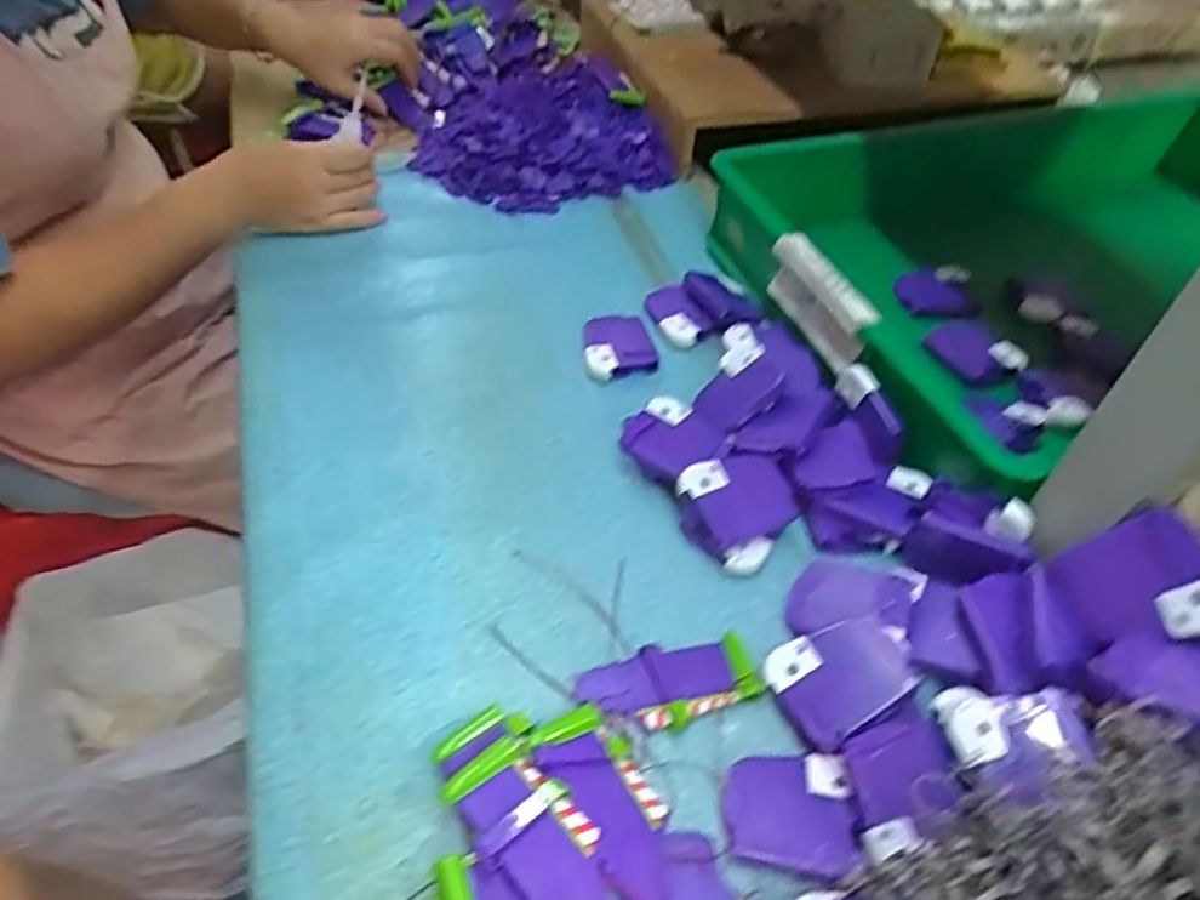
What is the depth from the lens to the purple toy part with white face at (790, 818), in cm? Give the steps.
Opposite edges: (722, 818), (853, 818)
Actual span parallel to the image plane ≈ 5.9 cm
Span in pixels = 853 − 722 = 131 px
Focal length ≈ 760 px
Depth = focal length × actual span ÷ span in pixels = 760 × 5.9 ÷ 131 = 34.2 cm
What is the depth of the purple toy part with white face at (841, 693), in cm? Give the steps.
Opposite edges: (788, 720), (902, 634)
Actual span parallel to the image plane ≈ 7.1 cm
Span in pixels = √((902 − 788)² + (720 − 634)²) = 143 px
Depth = focal length × actual span ÷ span in pixels = 760 × 7.1 ÷ 143 = 37.7 cm
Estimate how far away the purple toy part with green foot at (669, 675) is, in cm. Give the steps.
Opposite edges: (582, 703), (740, 638)
Actual span parallel to the image plane ≈ 8.6 cm
Span in pixels = √((740 − 582)² + (703 − 638)²) = 171 px
Depth = focal length × actual span ÷ span in pixels = 760 × 8.6 ÷ 171 = 38.2 cm
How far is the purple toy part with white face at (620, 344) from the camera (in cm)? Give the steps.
Opposite edges: (582, 350), (656, 351)
Actual span parallel to the image plane ≈ 5.4 cm
Span in pixels = √((656 − 582)² + (351 − 350)²) = 74 px
Depth = focal length × actual span ÷ span in pixels = 760 × 5.4 ÷ 74 = 55.5 cm
